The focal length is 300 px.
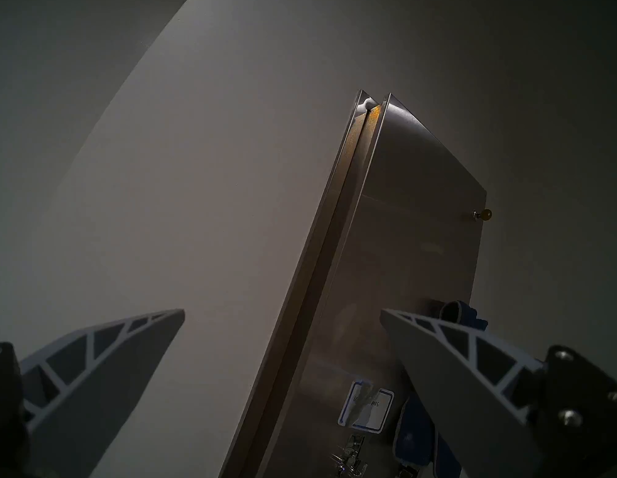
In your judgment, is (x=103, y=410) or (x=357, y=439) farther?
(x=357, y=439)

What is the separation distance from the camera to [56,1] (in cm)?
88.2

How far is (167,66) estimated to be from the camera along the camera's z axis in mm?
313

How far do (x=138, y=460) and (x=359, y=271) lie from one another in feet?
1.09

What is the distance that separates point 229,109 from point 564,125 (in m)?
0.82

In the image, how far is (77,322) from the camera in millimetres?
252

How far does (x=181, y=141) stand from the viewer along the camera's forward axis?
31.9cm

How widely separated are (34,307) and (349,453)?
0.40m

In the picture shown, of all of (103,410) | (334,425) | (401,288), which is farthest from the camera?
(401,288)

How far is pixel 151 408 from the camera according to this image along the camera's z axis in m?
0.28

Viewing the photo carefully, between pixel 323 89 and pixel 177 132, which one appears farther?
pixel 323 89

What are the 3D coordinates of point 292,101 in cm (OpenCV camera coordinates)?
(-2.0, -19.3, 40.6)

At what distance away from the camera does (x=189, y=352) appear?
0.31 meters

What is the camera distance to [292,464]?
0.31 meters

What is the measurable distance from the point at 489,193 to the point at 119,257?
0.76m

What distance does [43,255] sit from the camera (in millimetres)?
238

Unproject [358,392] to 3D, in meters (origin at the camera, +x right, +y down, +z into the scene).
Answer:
(0.064, 0.193, 0.370)

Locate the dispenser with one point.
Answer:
[421, 245]
